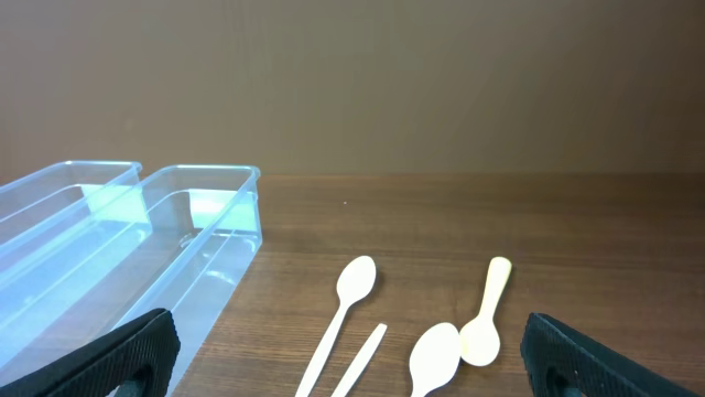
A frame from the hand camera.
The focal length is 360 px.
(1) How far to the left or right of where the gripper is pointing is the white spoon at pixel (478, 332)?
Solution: Right: 112 mm
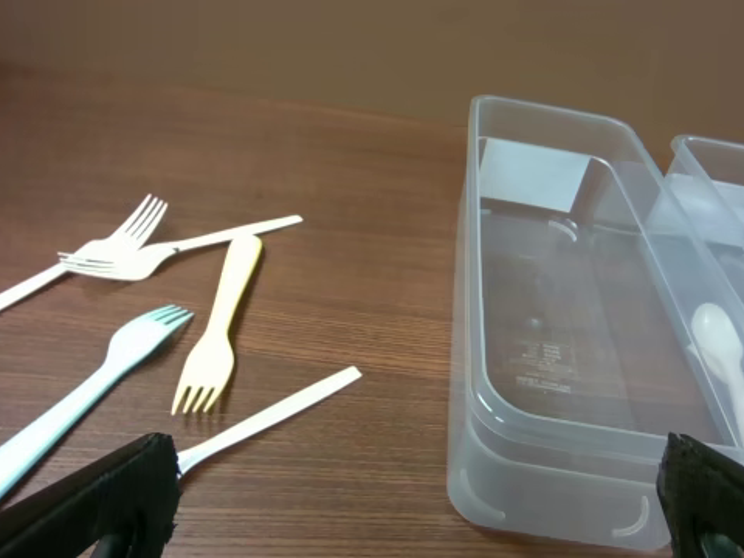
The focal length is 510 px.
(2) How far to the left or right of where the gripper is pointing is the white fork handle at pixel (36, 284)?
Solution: Left: 241 mm
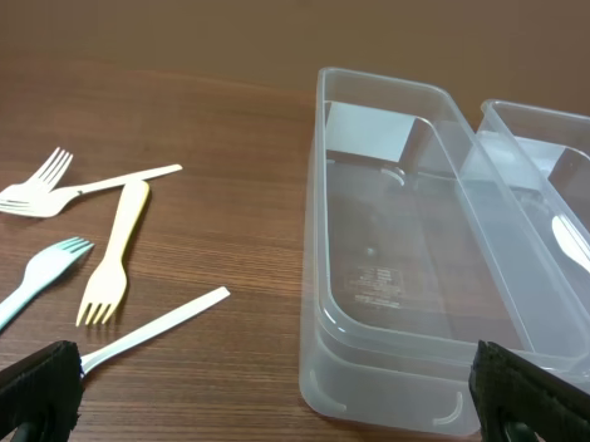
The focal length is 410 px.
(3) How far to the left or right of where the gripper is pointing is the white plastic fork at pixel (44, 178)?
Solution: Left: 206 mm
